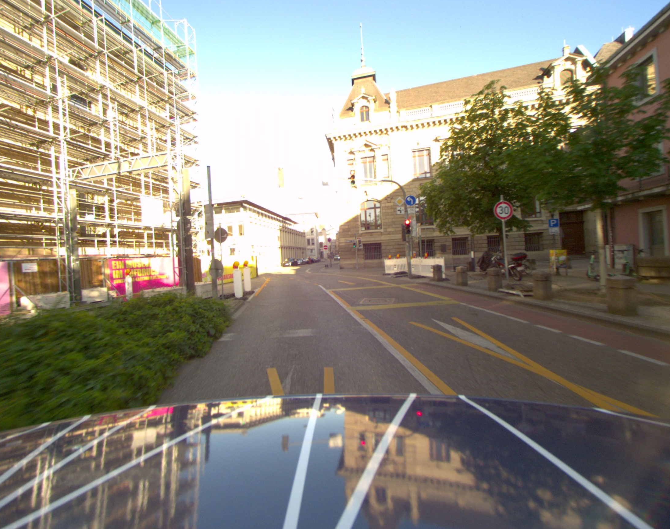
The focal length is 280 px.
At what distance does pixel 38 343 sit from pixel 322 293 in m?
9.70

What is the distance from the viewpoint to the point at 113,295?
11.0 m

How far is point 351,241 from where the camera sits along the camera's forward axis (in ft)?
95.8

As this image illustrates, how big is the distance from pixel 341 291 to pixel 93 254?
15.9 meters

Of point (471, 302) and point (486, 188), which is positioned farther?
point (486, 188)

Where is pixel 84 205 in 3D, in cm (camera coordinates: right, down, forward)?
(-1389, -327, 1448)

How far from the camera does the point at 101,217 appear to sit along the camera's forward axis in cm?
1736

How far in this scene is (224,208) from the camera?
46.0 m

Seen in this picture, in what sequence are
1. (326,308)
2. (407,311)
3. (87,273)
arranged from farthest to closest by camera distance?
(87,273)
(326,308)
(407,311)

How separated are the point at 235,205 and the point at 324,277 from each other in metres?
31.0

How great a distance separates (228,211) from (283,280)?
3926 cm

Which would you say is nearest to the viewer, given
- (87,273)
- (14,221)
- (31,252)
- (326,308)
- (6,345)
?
(6,345)

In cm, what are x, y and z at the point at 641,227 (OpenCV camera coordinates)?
(1524, -184, 1471)

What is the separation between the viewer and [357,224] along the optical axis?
3075 cm

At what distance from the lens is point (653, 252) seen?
14.4m

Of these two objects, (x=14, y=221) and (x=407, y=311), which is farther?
(x=14, y=221)

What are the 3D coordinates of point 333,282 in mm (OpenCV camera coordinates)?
(-119, 1097, 16934)

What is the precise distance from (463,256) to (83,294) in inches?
1155

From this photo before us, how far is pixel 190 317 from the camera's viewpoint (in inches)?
200

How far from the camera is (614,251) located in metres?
16.4

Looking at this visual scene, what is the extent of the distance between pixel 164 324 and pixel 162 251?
2030 centimetres

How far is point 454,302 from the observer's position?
9216mm

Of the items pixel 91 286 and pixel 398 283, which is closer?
pixel 91 286
